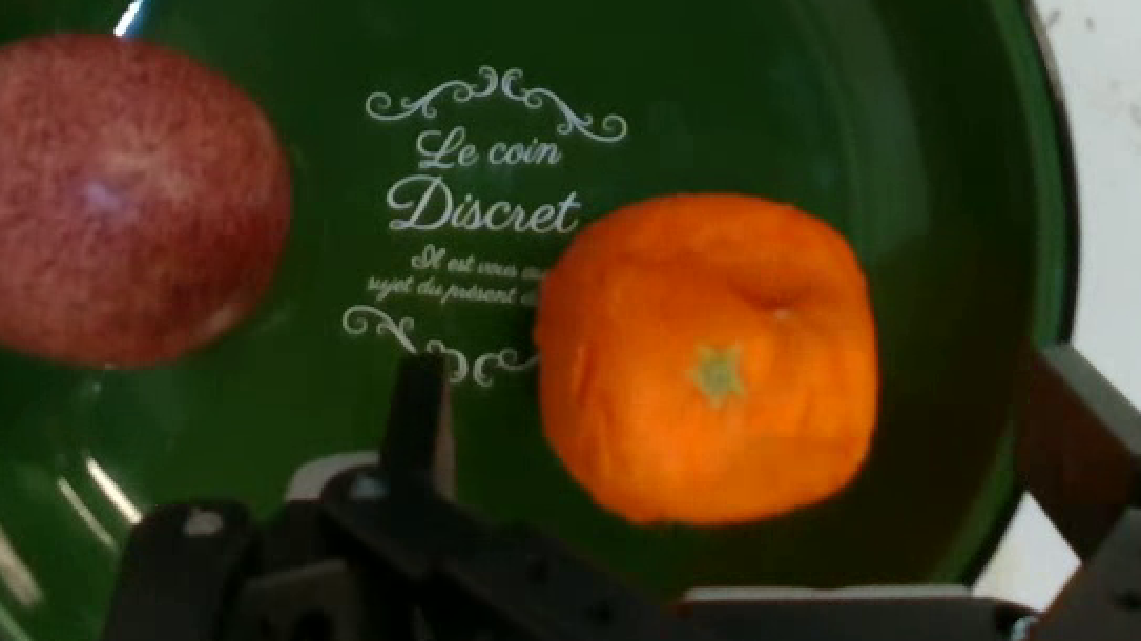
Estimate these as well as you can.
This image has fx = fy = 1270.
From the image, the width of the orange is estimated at 58 millimeters.
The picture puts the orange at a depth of 209 millimeters.
